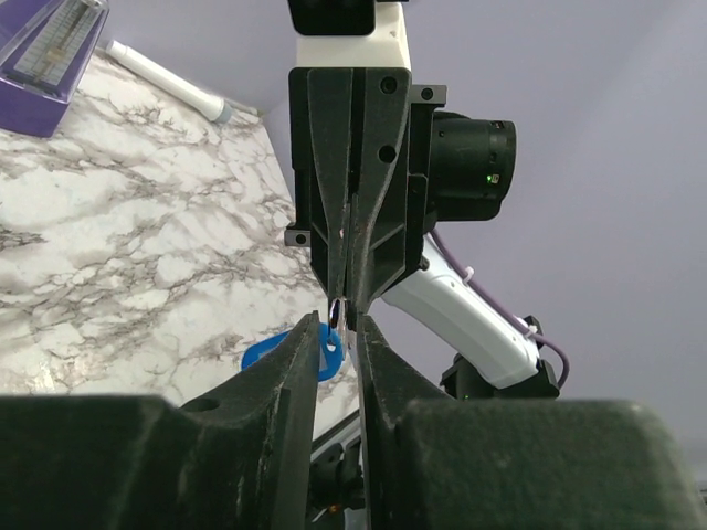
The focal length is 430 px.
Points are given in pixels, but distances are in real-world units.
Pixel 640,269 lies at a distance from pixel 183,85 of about 88 centimetres.
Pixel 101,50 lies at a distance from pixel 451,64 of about 63 centimetres.
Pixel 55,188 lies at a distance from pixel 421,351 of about 71 centimetres.
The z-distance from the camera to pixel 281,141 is 105 centimetres.
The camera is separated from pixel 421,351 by 94 centimetres.
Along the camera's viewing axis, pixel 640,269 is 75 centimetres out.
